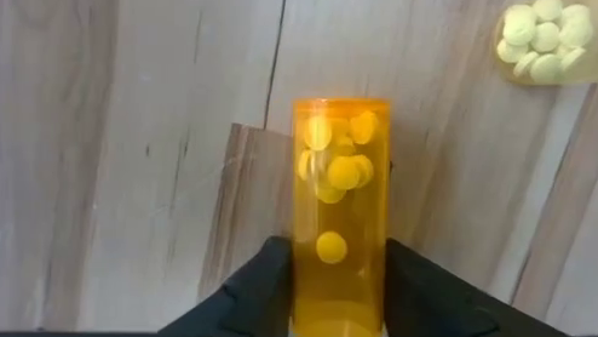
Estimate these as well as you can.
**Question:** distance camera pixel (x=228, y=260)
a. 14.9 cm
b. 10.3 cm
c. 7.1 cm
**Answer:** b

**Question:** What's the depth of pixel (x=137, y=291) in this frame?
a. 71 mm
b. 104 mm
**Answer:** b

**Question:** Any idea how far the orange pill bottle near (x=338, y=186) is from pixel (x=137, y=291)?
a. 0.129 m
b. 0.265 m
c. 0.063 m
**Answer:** c

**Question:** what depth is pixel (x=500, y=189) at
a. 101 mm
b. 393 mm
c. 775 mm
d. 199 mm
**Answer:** a

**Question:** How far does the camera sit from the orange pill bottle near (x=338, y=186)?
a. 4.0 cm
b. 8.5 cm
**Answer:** b

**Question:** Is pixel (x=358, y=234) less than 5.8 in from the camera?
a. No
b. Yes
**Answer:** b

